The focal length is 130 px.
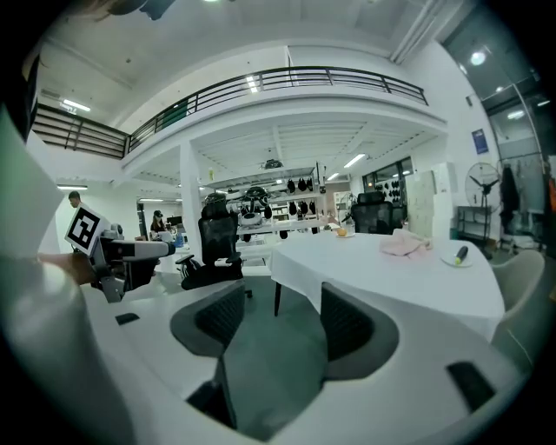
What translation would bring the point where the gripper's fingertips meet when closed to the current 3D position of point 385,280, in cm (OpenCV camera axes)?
(35.2, 14.4, 23.0)

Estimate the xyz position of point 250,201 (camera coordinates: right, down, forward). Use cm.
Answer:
(-40.6, -26.7, 182.6)

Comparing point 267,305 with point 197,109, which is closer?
point 267,305

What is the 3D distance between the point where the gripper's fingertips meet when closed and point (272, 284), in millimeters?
1767

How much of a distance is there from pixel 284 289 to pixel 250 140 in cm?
292.6

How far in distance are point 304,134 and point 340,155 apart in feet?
6.03

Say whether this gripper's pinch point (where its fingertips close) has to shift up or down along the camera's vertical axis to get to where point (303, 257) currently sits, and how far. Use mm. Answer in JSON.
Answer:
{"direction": "down", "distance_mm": 149}

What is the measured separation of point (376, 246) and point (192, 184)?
2410 mm

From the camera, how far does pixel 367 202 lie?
4.803 feet

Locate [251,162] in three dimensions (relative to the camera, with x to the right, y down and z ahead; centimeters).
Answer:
(-87.6, -180.3, 390.8)

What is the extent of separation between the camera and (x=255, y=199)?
182.4 centimetres

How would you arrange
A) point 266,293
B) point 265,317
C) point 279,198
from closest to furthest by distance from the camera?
1. point 265,317
2. point 266,293
3. point 279,198

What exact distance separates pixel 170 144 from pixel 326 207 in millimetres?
2905

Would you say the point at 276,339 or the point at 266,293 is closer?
the point at 276,339

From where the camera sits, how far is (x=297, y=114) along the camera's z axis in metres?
1.59

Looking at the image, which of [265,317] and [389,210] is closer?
[265,317]

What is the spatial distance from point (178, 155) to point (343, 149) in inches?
167.07

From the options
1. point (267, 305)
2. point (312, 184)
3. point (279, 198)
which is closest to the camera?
point (267, 305)

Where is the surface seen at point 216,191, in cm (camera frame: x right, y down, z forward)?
(-128.8, -58.5, 252.5)

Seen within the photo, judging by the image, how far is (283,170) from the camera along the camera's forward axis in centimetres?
183.6

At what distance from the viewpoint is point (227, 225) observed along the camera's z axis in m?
1.38

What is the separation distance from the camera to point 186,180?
1.81 m

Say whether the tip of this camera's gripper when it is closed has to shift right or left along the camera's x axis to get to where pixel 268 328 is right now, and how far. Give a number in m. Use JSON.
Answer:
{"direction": "left", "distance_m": 0.082}

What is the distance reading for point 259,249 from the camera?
222.2cm

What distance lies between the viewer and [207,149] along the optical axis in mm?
2638

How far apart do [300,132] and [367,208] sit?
2.11m

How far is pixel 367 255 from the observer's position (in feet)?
1.80
